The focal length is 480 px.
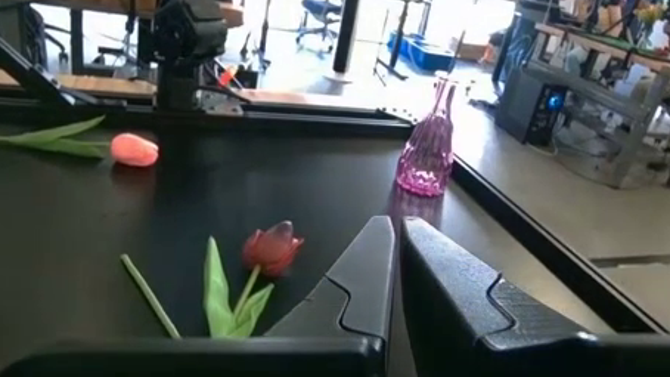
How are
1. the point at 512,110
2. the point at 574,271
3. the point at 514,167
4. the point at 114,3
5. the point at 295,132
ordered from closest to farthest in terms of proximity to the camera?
the point at 574,271
the point at 295,132
the point at 114,3
the point at 514,167
the point at 512,110

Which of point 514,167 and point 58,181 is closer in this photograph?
point 58,181

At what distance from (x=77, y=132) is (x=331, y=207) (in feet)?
0.93

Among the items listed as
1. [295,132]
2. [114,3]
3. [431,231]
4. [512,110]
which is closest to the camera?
[431,231]

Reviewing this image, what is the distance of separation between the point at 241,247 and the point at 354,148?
0.992ft

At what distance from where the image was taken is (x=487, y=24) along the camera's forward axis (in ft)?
15.13

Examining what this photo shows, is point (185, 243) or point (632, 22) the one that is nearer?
point (185, 243)

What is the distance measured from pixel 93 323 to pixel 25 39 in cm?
150.8

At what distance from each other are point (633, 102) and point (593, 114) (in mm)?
303

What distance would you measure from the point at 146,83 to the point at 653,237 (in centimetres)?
262.5

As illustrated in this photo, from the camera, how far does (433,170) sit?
0.58 meters

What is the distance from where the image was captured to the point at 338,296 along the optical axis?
0.228 feet

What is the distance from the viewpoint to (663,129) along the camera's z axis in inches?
123.48

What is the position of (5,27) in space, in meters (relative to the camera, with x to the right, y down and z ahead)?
(-0.977, -0.478, 1.439)

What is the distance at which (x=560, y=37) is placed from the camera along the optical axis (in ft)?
11.28

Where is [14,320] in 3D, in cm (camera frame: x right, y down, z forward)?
(-20.4, 8.3, 32.1)

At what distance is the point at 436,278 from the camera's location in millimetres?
77

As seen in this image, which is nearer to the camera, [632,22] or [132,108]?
[132,108]

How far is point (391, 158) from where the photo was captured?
26.71 inches

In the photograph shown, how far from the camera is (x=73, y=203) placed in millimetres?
449

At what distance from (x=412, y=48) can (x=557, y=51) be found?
1.39 m

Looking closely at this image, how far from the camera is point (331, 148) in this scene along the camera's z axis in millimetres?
674

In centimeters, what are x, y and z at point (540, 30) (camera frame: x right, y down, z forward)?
(153.1, -117.2, 342.1)
